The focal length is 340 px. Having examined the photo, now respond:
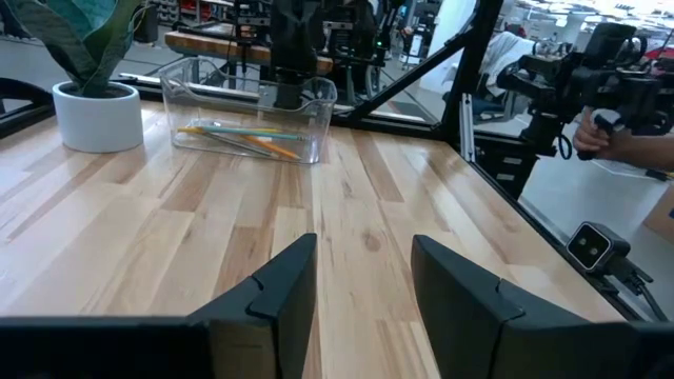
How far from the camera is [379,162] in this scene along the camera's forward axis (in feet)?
1.951

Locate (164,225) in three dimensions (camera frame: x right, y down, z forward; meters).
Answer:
(-0.178, 0.035, 0.347)

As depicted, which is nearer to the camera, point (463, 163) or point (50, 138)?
point (50, 138)

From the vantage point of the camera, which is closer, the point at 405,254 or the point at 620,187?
the point at 405,254

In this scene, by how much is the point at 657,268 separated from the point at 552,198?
31.67 inches

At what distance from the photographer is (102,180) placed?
398 mm

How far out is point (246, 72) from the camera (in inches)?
66.16

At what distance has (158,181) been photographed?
0.417 meters

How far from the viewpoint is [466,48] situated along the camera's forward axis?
68.7cm

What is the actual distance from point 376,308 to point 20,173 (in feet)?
1.380

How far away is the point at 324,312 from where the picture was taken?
0.286 meters

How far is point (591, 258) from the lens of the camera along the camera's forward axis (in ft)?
1.277

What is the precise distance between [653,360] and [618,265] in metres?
0.434

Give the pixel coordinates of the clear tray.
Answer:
[180,97]

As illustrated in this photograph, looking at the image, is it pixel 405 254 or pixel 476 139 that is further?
pixel 476 139

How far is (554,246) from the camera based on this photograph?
1.452ft

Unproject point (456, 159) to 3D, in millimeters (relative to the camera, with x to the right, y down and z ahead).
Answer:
(234, -65, 681)
